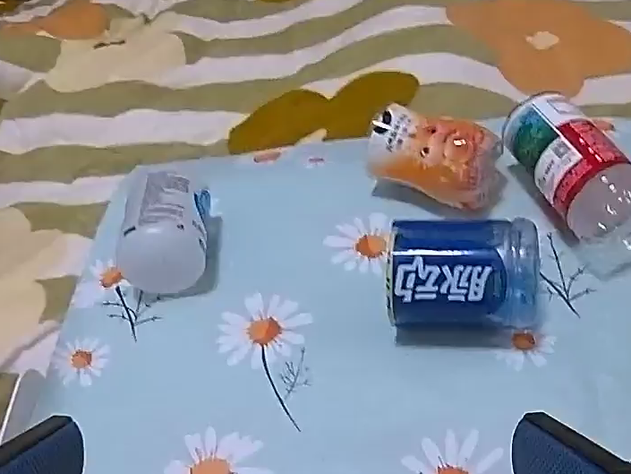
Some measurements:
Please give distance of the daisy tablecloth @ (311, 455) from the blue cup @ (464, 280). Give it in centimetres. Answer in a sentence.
The distance separating the daisy tablecloth @ (311, 455) and the blue cup @ (464, 280) is roughly 12.7 centimetres.

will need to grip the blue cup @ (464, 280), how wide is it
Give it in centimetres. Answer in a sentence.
The span of the blue cup @ (464, 280) from edge to edge is 8.6 centimetres.

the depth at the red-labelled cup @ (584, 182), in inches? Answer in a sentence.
The distance between the lens and the red-labelled cup @ (584, 182) is 15.1 inches.

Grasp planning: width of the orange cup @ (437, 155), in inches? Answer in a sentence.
The physical width of the orange cup @ (437, 155) comes out to 2.2 inches.

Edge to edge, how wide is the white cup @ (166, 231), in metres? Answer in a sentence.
Measured across, the white cup @ (166, 231) comes to 0.057 metres.

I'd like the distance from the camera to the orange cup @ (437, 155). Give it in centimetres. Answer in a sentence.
The z-distance from the camera to the orange cup @ (437, 155) is 43.0 centimetres.

